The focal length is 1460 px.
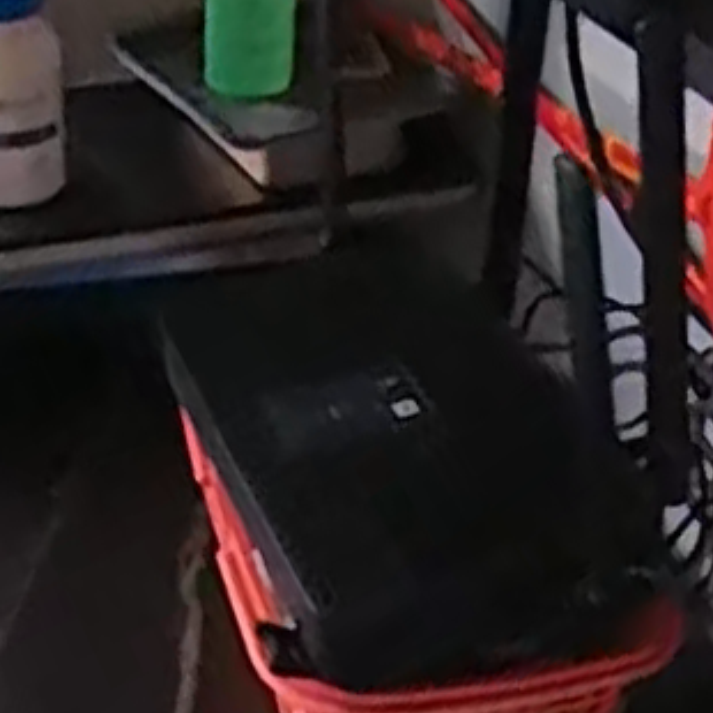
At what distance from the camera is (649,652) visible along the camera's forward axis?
1.576 feet

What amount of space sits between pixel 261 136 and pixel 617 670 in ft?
1.250

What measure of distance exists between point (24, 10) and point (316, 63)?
173mm

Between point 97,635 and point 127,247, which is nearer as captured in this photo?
point 97,635

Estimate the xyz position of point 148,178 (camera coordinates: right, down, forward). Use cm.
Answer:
(-10.5, -9.0, 74.3)

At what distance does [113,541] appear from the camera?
0.634 meters

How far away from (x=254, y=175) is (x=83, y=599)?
0.776 ft

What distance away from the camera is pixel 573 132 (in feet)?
2.197

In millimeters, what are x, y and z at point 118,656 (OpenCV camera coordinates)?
(-106, 133, 644)

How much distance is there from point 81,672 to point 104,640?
0.017 meters

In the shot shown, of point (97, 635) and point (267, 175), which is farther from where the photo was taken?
point (267, 175)

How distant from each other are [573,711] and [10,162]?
0.397 meters

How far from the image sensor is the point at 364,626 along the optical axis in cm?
45.1

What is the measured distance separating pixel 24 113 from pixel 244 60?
0.405 feet

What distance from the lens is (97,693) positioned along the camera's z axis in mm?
645

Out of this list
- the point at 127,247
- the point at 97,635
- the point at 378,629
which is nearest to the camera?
the point at 378,629

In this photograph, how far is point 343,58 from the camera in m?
0.807

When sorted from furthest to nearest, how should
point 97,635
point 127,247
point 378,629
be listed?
1. point 127,247
2. point 97,635
3. point 378,629

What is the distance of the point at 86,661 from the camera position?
2.101ft

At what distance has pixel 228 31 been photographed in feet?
2.478

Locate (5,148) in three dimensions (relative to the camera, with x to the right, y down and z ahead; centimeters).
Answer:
(-17.0, -10.0, 71.2)

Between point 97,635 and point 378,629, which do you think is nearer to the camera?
point 378,629

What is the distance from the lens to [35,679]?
0.635 meters
